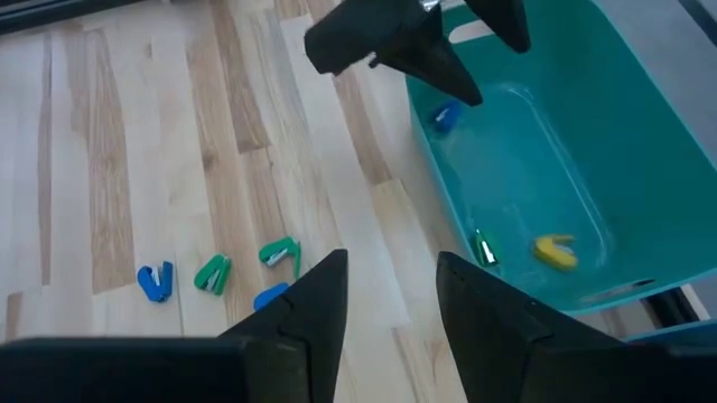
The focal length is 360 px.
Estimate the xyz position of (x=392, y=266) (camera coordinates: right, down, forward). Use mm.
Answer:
(34, 65, 372)

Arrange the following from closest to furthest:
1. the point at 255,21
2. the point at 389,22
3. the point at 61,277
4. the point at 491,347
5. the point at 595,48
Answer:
the point at 491,347 → the point at 389,22 → the point at 595,48 → the point at 61,277 → the point at 255,21

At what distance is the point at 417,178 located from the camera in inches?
15.91

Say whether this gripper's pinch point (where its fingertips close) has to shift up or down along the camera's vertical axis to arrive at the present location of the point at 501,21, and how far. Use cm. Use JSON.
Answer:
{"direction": "up", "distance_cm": 15.2}

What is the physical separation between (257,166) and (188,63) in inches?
7.33

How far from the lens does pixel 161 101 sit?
0.456m

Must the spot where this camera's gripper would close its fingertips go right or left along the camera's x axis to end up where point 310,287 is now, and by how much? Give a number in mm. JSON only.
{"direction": "left", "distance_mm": 21}

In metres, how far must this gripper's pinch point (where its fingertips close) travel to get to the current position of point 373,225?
0.279

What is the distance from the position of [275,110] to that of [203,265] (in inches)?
7.85

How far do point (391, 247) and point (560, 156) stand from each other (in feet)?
0.705

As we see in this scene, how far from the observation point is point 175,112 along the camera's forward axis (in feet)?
1.472

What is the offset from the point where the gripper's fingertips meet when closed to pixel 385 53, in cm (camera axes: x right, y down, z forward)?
(0.7, -11.6, 12.7)

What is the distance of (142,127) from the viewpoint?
44.4 cm

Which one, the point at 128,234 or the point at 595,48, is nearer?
the point at 595,48

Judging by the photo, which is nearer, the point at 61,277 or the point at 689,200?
the point at 689,200

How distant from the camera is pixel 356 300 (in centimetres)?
36.3

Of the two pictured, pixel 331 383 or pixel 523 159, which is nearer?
pixel 331 383

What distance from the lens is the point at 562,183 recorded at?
39.1cm

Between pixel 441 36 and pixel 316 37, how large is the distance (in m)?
0.078

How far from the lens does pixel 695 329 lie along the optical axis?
0.242 meters

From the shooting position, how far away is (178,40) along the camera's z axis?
0.488m

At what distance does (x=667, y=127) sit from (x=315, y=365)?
354 mm

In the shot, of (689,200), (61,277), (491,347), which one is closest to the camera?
(491,347)

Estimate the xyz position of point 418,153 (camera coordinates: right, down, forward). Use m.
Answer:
(0.067, -0.056, 0.414)

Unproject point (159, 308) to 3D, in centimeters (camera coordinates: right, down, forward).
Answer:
(-20.4, 10.7, 36.8)

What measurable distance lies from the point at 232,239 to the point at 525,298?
36.1 centimetres

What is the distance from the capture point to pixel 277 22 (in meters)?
0.491
